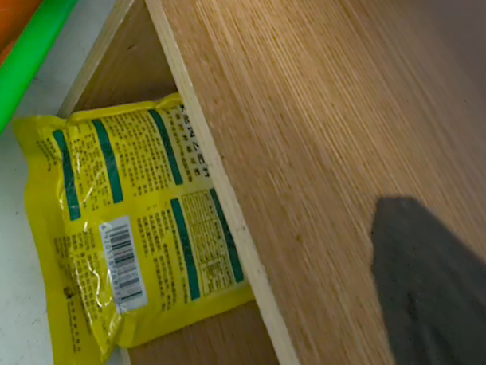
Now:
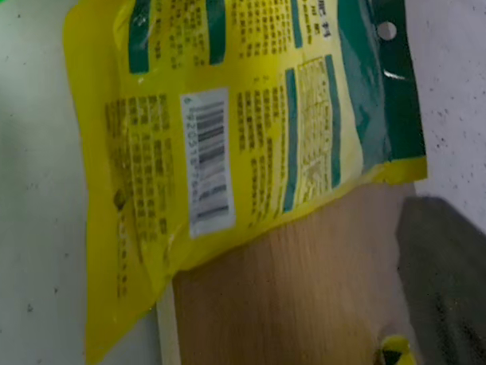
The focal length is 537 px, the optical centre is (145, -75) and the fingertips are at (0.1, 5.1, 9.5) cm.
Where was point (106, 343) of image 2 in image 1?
out of view
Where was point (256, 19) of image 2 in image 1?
[140, 170]
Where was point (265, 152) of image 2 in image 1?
[163, 253]
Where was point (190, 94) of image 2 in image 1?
[104, 223]
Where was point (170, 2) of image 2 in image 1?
[84, 172]
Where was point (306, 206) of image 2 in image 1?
[217, 296]
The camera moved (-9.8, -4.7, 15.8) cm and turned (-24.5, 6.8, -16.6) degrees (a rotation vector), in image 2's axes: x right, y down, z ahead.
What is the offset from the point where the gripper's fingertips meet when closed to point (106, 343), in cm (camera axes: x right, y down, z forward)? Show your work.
Match in image 1: out of view, so can't triangulate
Depth by eye ≈ 14.8 cm
Right of the camera ≈ -1.1 cm
Down from the camera ≈ 10.8 cm
Offset = (right, down, depth) - fingertips = (-1.1, 10.8, 14.8) - (0.1, 5.1, 9.5) = (-1.2, 5.7, 5.3) cm
Between the fingers? no
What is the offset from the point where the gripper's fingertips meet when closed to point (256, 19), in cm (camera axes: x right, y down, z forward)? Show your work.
Match in image 1: (140, 170)
Lens distortion: small
Without the rotation = (140, 170) rotated by (24.5, -6.8, 16.6) degrees = (46, -90)
Shift in x = 46 - 256 = -210 px
Pixels from centre = 46 - 145 = -99 px
Depth = (focal length · move right - pixels from centre · move ahead) / shift = (537 · (-9.8) - (-99) · 15.8) / (-210) = (-5262.6 - (-1564.2)) / (-210) = -3698.4 / (-210) = 17.6 cm
Right of the camera ≈ 3.6 cm
Down from the camera ≈ 2.9 cm
Offset = (right, down, depth) - fingertips = (3.6, 2.9, 17.6) - (0.1, 5.1, 9.5) = (3.5, -2.2, 8.1) cm
Between the fingers? no
